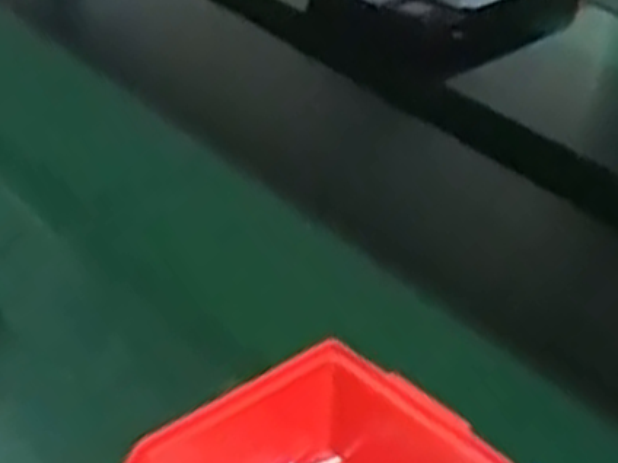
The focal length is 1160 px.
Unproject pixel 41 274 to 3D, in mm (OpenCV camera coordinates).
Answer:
(-170, 27, 732)

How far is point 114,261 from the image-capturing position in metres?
0.753

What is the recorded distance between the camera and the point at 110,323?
692 mm

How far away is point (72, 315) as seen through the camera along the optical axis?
0.691m

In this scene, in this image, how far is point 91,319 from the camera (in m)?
0.691

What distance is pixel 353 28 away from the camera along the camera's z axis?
3.802ft

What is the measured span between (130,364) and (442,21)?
1.921ft

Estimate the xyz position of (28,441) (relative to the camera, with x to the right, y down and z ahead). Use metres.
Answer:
(-0.146, 0.109, 0.592)

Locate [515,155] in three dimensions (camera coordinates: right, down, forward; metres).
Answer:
(0.206, -0.076, 1.191)

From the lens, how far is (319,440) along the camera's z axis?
57.5 centimetres

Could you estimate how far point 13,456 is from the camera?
581 mm

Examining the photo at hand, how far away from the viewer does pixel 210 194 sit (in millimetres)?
805

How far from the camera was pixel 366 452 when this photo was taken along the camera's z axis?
585 mm
